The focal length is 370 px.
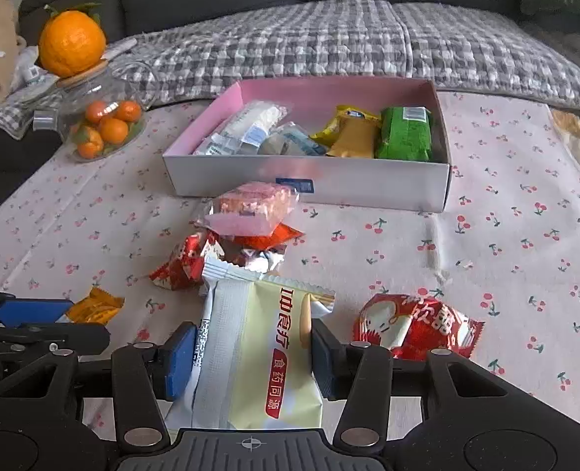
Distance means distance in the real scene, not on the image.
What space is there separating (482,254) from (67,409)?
261 mm

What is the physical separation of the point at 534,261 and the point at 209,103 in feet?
1.473

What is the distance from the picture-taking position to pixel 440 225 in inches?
10.66

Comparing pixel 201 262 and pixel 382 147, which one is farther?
pixel 382 147

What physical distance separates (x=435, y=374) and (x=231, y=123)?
33.3 cm

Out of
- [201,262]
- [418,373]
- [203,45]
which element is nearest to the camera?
[418,373]

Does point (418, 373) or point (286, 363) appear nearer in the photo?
point (418, 373)

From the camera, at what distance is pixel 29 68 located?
0.818 metres

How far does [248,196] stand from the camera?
0.793ft

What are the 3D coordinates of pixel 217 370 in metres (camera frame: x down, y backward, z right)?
(0.045, -0.116, -0.024)

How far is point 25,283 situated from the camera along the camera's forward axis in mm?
291

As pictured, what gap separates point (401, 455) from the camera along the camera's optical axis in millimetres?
51

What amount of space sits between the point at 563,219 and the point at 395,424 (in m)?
0.228

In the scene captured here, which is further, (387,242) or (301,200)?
(301,200)

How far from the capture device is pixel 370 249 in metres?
0.262

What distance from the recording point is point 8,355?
111 millimetres

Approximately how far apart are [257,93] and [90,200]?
0.247m

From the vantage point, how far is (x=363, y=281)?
0.791ft

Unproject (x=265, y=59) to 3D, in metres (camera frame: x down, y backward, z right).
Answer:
(-0.247, -0.478, -0.029)

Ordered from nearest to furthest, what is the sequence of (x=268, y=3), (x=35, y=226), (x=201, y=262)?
1. (x=201, y=262)
2. (x=35, y=226)
3. (x=268, y=3)

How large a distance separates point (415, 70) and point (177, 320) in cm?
41.2

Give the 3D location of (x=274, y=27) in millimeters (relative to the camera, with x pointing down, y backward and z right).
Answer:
(-358, -565, -19)

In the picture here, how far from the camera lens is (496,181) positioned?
0.990 ft
